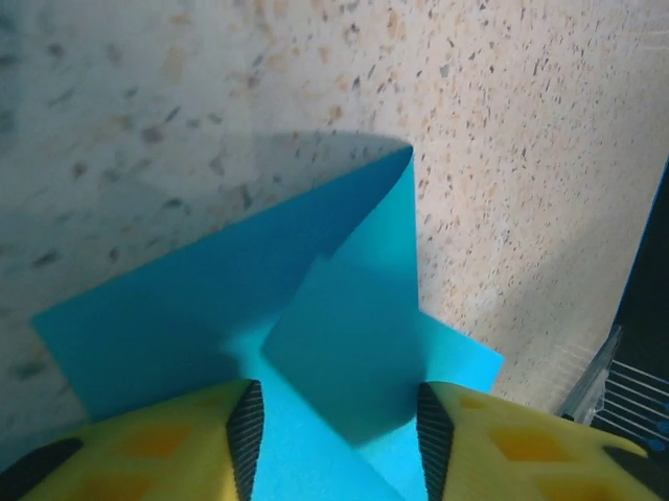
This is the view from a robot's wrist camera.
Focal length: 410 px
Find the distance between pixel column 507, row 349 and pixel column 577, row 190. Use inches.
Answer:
About 4.0 inches.
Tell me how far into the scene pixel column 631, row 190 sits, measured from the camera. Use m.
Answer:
About 0.352 meters.
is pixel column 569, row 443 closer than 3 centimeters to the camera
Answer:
No.
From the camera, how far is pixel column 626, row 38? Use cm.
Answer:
About 21.6 centimeters.
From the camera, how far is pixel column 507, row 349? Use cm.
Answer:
About 23.2 centimeters.
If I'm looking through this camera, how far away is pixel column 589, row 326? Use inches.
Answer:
About 15.9 inches.
